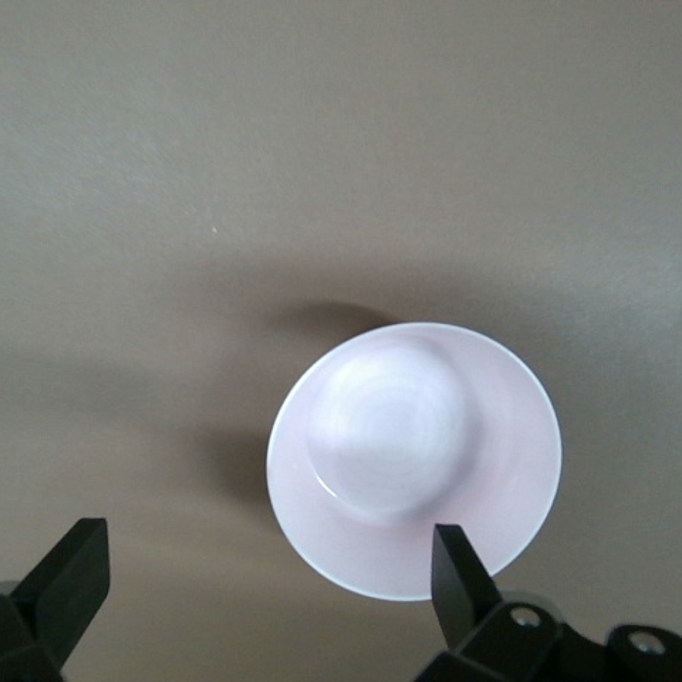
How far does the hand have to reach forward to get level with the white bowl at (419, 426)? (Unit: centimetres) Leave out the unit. 10.2
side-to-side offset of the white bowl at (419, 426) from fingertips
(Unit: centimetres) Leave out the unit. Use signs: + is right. 6.5
